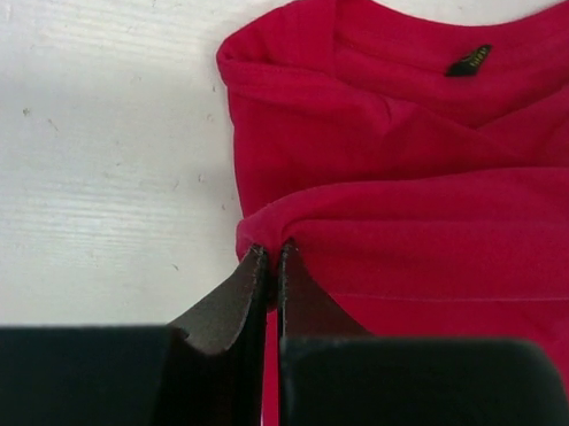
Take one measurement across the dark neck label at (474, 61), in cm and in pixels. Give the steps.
Real size ≈ 2.1 cm
Endpoints: (453, 76), (488, 53)
Size in the image = √((488 - 453)² + (76 - 53)²) = 42 px
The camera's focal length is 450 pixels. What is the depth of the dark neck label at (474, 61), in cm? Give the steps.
Depth = focal length × real size / size in the image = 450 × 2.1 / 42 = 22.5 cm
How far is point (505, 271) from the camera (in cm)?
15.9
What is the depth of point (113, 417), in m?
0.030
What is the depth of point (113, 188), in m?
0.218
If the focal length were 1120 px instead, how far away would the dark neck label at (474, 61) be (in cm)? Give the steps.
Depth = focal length × real size / size in the image = 1120 × 2.1 / 42 = 56.0 cm
